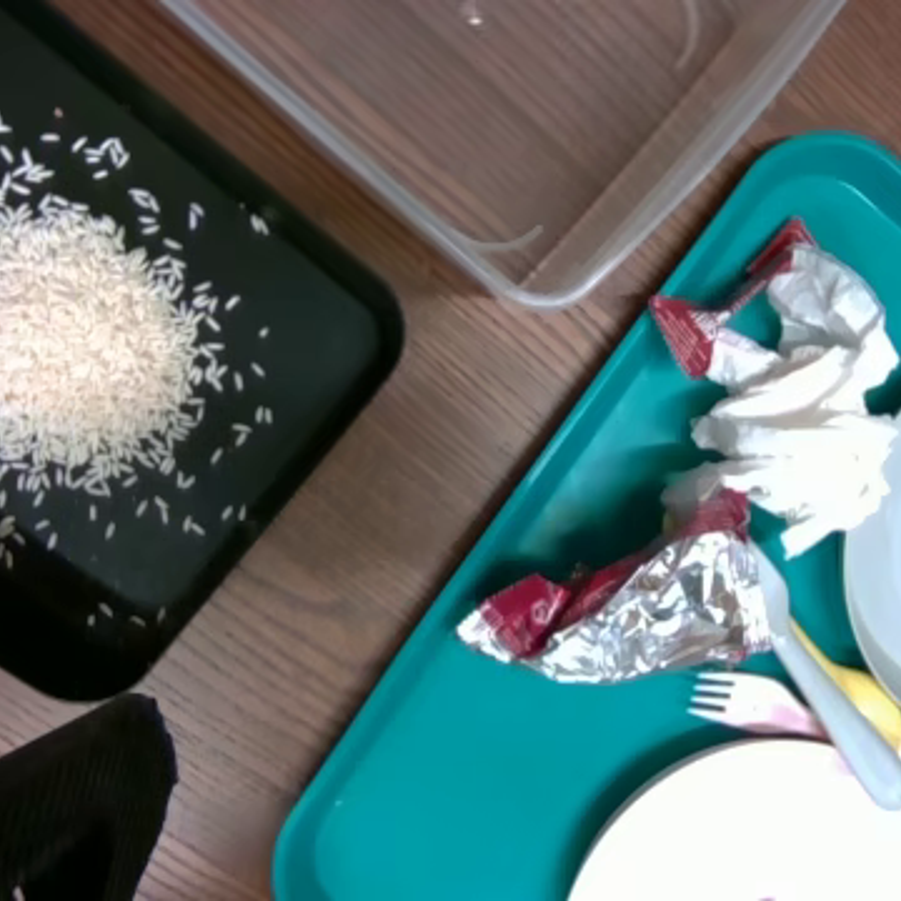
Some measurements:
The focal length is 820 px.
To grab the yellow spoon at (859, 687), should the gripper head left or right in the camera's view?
right
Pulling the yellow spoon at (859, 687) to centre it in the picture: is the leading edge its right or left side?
left
